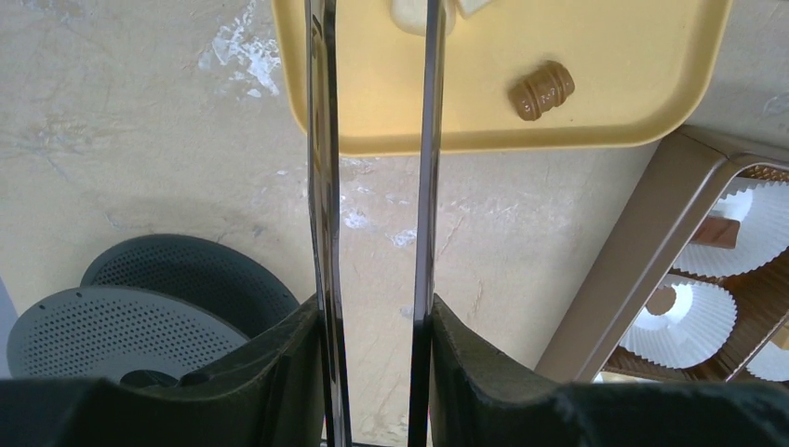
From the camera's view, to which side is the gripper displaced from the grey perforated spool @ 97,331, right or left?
right
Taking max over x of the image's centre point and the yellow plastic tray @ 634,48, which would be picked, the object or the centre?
the object
